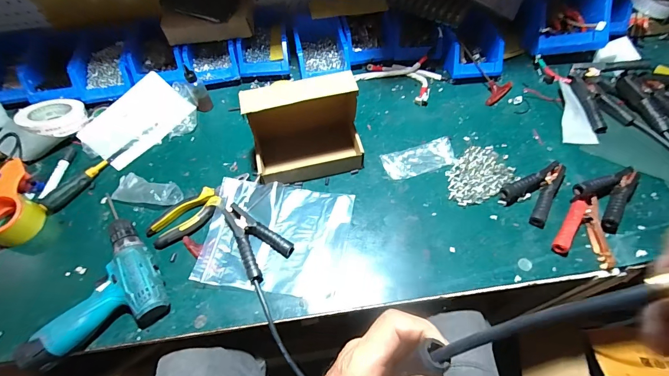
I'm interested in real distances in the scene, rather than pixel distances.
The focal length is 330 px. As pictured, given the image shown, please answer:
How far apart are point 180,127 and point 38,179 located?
11.12 inches

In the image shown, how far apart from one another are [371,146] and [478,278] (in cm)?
31.6

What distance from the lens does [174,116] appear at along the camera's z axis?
733mm

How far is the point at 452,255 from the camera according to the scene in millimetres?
555

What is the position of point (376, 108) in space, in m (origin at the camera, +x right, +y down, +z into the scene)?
(0.096, -0.181, 0.745)

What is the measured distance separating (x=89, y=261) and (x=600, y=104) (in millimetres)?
1030

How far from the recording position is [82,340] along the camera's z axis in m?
0.480

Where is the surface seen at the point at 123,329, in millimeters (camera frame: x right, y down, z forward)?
(-327, 219, 510)

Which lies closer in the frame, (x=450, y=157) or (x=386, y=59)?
(x=450, y=157)

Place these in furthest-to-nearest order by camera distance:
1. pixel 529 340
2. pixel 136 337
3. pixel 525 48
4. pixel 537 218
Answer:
pixel 529 340, pixel 525 48, pixel 537 218, pixel 136 337

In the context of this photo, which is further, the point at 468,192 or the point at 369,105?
the point at 369,105

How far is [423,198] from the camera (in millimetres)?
614

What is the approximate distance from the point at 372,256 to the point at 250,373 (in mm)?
275

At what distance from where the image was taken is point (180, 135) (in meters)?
0.716

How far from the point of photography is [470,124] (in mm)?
706

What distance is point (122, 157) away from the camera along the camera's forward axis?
0.686 m

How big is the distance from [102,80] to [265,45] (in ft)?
1.254

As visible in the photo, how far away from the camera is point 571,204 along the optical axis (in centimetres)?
57.7

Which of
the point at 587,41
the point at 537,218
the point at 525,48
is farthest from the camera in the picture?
the point at 525,48

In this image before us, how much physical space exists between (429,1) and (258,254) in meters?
0.682

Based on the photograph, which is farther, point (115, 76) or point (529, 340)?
point (529, 340)

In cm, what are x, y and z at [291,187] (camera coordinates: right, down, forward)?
(-8.4, -0.1, 63.7)

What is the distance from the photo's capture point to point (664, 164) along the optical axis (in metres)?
0.609
